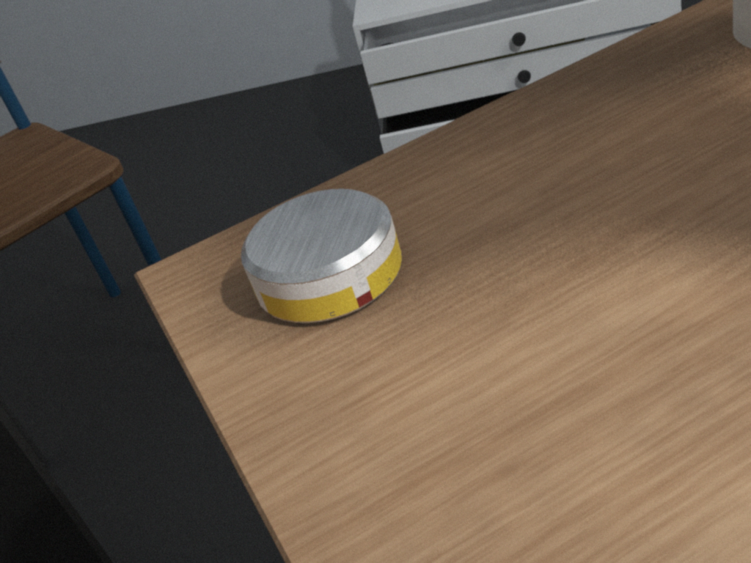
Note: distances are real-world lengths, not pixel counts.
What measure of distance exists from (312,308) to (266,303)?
3.0 centimetres

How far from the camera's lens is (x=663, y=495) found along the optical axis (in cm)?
32.7

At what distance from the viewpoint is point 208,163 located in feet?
8.286

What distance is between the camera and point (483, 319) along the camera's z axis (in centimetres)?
43.2

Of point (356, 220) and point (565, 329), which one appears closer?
point (565, 329)

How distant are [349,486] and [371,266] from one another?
4.93 inches

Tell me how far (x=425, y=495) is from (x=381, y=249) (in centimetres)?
14.4

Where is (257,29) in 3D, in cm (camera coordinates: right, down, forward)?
(-37.7, -80.7, 277.2)

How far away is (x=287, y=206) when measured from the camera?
496mm

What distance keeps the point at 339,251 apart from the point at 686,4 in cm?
248.4

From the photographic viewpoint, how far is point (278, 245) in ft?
1.526

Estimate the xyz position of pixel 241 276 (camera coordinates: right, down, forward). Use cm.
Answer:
(-8.0, -0.3, 51.5)

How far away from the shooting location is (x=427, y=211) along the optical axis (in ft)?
1.710

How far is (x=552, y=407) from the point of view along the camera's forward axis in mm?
375

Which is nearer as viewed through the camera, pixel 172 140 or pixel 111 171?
pixel 111 171

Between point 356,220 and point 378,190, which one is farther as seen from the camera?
point 378,190

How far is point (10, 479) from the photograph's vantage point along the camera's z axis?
1.103 meters
